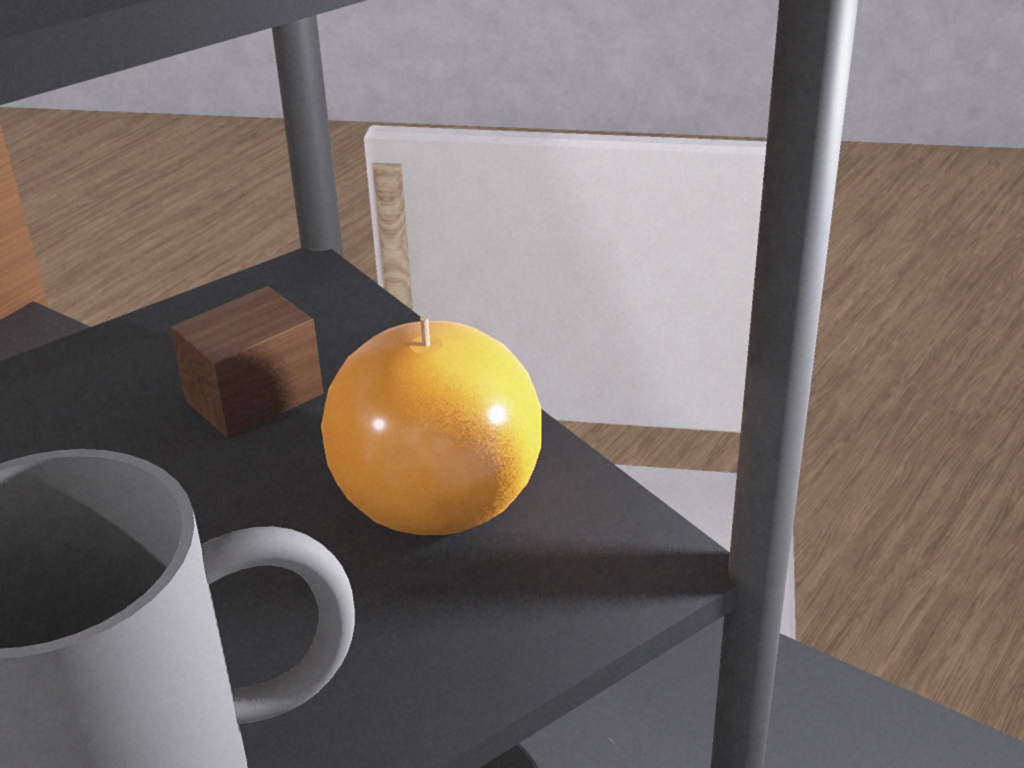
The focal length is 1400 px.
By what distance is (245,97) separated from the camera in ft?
10.772

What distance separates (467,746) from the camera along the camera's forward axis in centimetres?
40.6

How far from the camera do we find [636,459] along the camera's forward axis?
2.245 meters

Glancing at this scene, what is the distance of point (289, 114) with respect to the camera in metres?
0.598

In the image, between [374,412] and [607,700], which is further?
[607,700]

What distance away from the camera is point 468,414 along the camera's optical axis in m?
0.440

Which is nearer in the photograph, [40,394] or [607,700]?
[40,394]

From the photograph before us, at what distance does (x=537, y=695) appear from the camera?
42.1 cm

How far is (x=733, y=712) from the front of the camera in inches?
19.26

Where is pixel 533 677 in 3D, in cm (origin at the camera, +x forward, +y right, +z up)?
(42.7, 0.7, -9.0)

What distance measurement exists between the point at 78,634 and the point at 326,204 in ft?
1.113

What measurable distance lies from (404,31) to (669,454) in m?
1.350

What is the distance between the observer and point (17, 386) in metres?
0.557

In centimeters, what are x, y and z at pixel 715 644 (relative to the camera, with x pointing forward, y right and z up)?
(77.0, 11.2, -14.3)

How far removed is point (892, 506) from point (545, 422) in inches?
67.53

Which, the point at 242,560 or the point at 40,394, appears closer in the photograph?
the point at 242,560

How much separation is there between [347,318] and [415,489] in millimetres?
166
